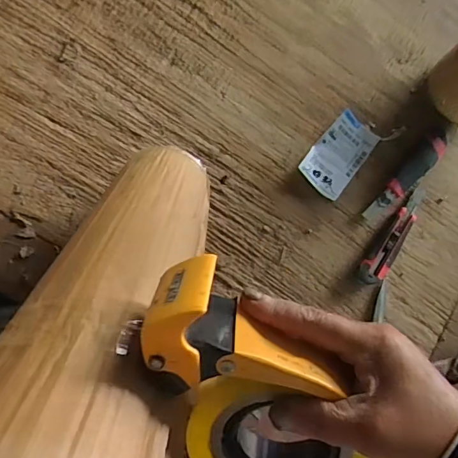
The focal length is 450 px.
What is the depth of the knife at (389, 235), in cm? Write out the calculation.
Edges: (424, 192), (363, 282)
True span parallel to the image plane ≈ 16.3 cm
Span in pixels = √((424 − 363)² + (282 − 192)²) = 109 px
Depth = focal length × true span / span in pixels = 450 × 16.3 / 109 = 67.3 cm
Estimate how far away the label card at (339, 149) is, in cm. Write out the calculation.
Edges: (361, 122), (313, 187)
True span parallel to the image plane ≈ 12.0 cm
Span in pixels = √((361 − 313)² + (187 − 122)²) = 81 px
Depth = focal length × true span / span in pixels = 450 × 12.0 / 81 = 66.7 cm
